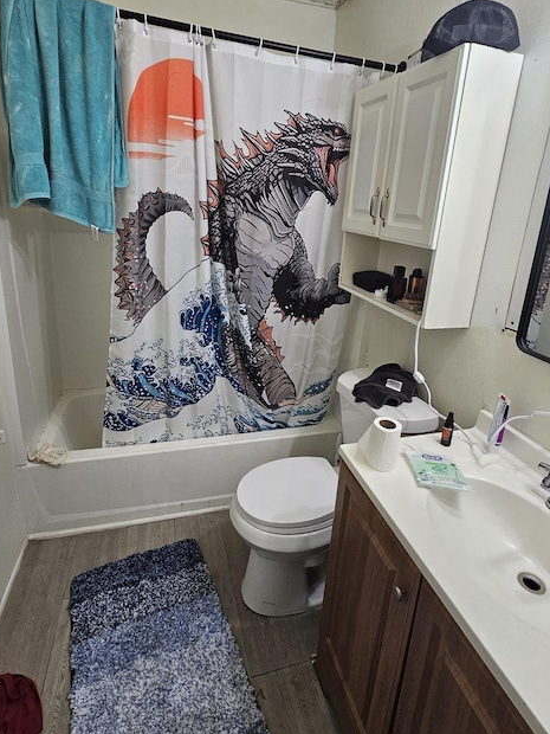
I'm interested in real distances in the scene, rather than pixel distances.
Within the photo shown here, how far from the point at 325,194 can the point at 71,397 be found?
179cm

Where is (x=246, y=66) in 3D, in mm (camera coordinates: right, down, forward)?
(-111, -1184, 1468)

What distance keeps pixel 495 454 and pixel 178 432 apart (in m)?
1.36

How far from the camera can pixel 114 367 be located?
1.79 metres

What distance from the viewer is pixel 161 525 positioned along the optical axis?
6.66 ft

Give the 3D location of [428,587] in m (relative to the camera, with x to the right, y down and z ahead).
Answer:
(0.29, 0.41, 0.81)

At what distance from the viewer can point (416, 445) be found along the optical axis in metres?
1.19

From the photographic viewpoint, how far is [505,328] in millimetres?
1174

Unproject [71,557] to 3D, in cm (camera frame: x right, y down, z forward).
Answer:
(-85, 78, 183)

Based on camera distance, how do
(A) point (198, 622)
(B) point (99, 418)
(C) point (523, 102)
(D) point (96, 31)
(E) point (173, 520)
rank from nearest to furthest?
(C) point (523, 102), (D) point (96, 31), (A) point (198, 622), (E) point (173, 520), (B) point (99, 418)

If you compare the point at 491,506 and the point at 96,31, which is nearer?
the point at 491,506

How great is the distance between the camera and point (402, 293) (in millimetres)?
1525

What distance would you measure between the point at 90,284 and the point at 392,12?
198 cm

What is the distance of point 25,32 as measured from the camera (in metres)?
1.21

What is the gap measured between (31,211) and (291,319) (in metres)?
1.28

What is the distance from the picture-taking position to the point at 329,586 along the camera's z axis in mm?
1271

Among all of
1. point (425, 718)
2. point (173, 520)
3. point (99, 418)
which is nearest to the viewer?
point (425, 718)

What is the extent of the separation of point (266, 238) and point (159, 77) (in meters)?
0.72

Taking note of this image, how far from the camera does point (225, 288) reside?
1765 millimetres

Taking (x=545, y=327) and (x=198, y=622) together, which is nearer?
(x=545, y=327)

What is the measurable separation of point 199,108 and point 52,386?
1.59 m

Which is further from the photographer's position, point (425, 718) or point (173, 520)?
point (173, 520)

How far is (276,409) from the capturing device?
82.1 inches
